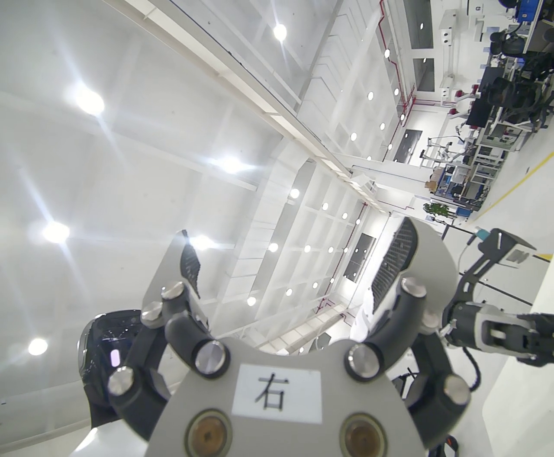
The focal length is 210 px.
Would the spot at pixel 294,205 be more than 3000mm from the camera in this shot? Yes
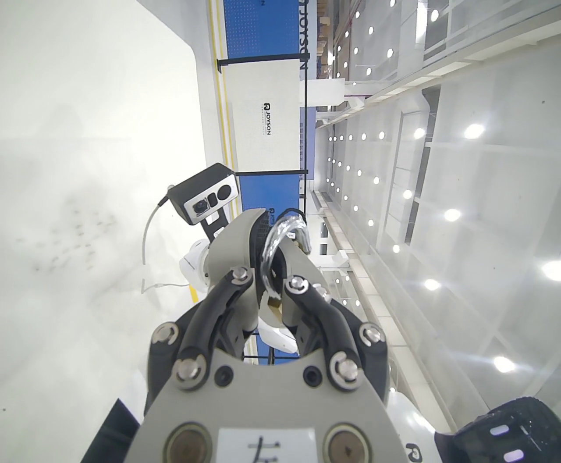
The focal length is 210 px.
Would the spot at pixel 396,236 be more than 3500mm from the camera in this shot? Yes
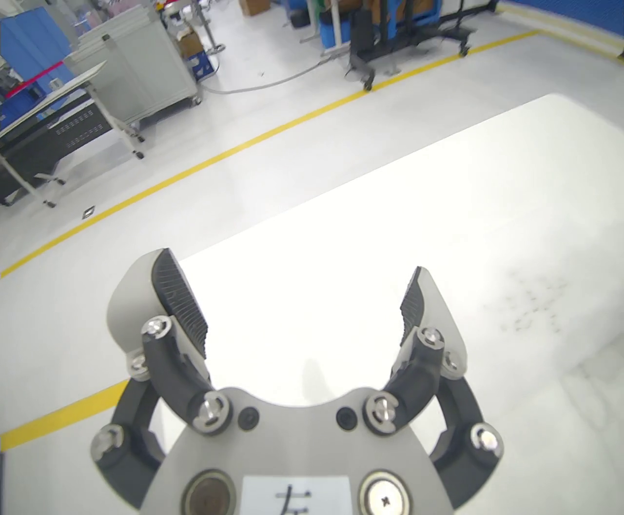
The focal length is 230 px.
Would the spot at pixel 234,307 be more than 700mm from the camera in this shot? No
